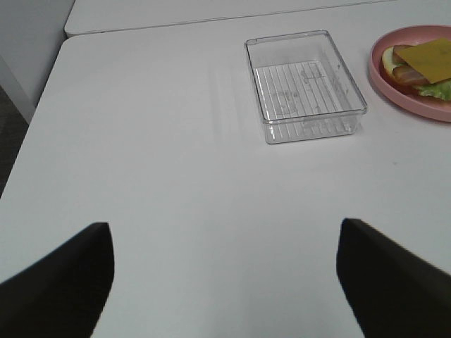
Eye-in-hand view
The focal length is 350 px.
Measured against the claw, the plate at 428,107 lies right.
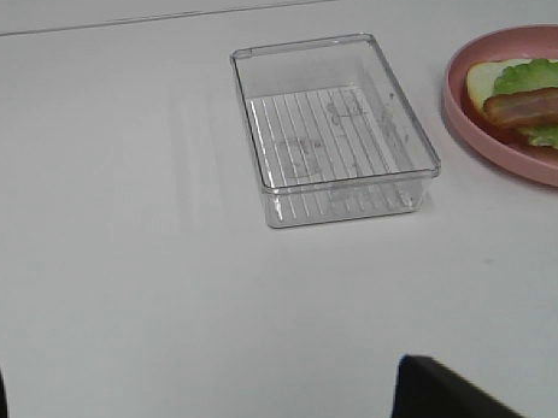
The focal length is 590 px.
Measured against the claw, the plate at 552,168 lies right.
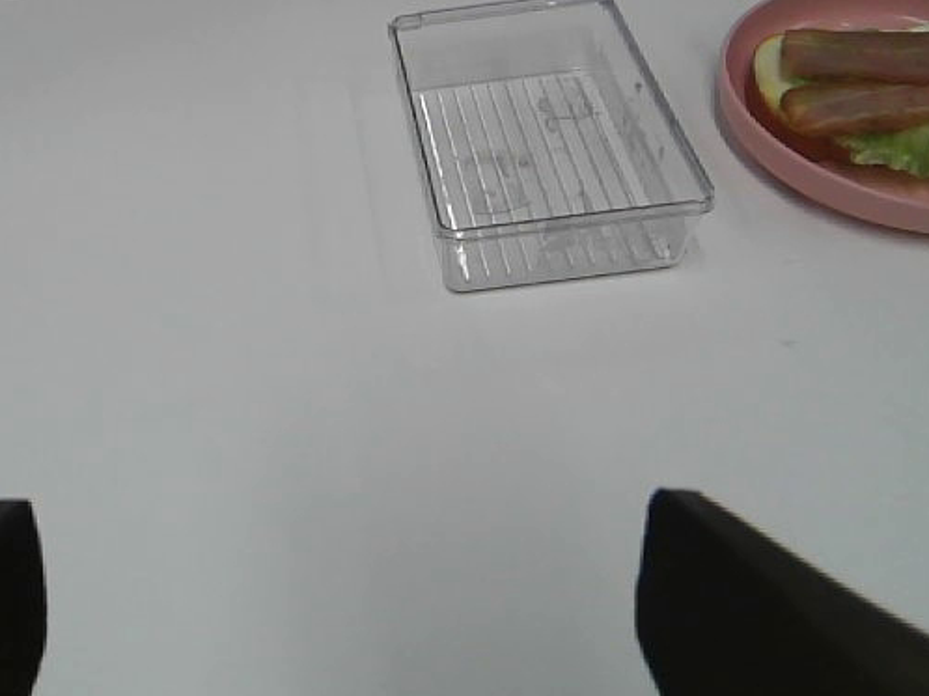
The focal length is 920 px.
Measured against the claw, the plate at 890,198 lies right.
